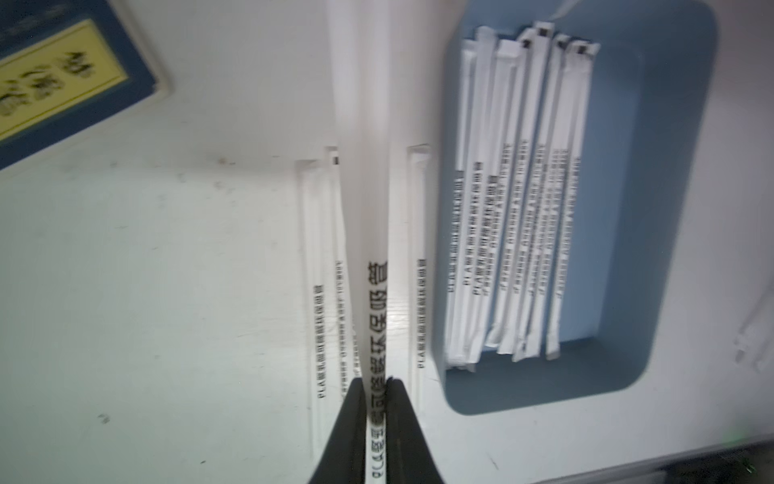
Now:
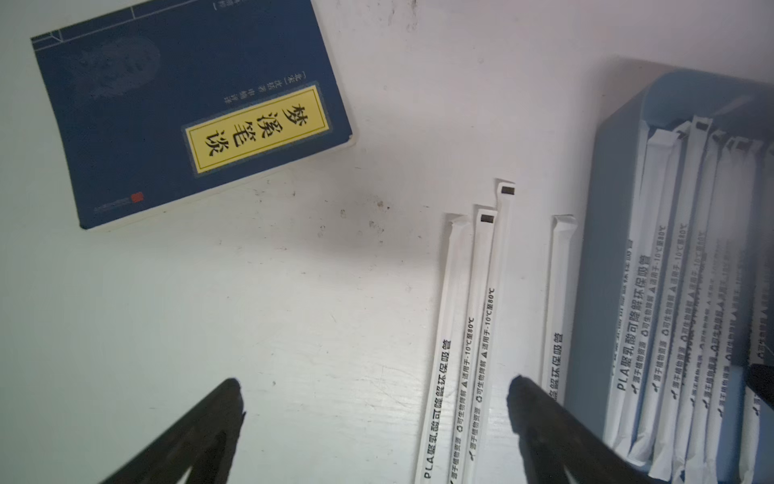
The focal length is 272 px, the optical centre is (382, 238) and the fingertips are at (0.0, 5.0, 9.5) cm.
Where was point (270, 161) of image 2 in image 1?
[62, 130]
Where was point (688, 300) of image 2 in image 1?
[529, 210]
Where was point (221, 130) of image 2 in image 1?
out of view
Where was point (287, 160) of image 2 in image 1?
[84, 125]
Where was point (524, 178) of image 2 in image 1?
[371, 111]
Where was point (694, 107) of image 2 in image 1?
[534, 11]
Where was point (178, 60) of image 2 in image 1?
out of view
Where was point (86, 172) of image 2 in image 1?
out of view
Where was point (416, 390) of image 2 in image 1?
[300, 332]
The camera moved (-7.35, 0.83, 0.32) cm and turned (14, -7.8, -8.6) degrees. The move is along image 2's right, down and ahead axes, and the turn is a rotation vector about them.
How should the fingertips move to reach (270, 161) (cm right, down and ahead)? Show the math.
Match in image 1: (62, 130)
Lens distortion: small
With the camera's turn undone = (62, 130) rotated by (-14, 7.8, 8.6) degrees = (167, 175)
Shift in x = 167 - 270 = -103 px
Pixels from centre = 167 - 382 = -215 px
Depth = (focal length * move right - pixels from centre * move ahead) / shift = (272 * (-7.35) - (-215) * 0.32) / (-103) = (-1999.2 - (-68.8)) / (-103) = -1930.4 / (-103) = 18.7 cm
Right of the camera: about -7.8 cm
Down from the camera: about -4.9 cm
Offset = (right, down, depth) - fingertips = (-7.8, -4.9, 18.7) - (0.0, 5.0, 9.5) = (-7.8, -9.9, 9.2) cm
Between the fingers? no
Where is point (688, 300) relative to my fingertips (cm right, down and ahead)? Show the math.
Match in image 1: (529, 210)
Lens distortion: small
With the camera's turn undone = (529, 210) rotated by (-14, 7.8, 8.6) degrees = (581, 305)
Shift in x = 581 - 688 = -107 px
Pixels from centre = 581 - 382 = 199 px
Depth = (focal length * move right - pixels from centre * move ahead) / shift = (272 * (-7.35) - 199 * 0.32) / (-107) = (-1999.2 - 63.68) / (-107) = -2062.88 / (-107) = 19.3 cm
Right of the camera: about 21.9 cm
Down from the camera: about 4.1 cm
Offset = (right, down, depth) - fingertips = (21.9, 4.1, 19.3) - (0.0, 5.0, 9.5) = (21.9, -0.9, 9.8) cm
Between the fingers? no
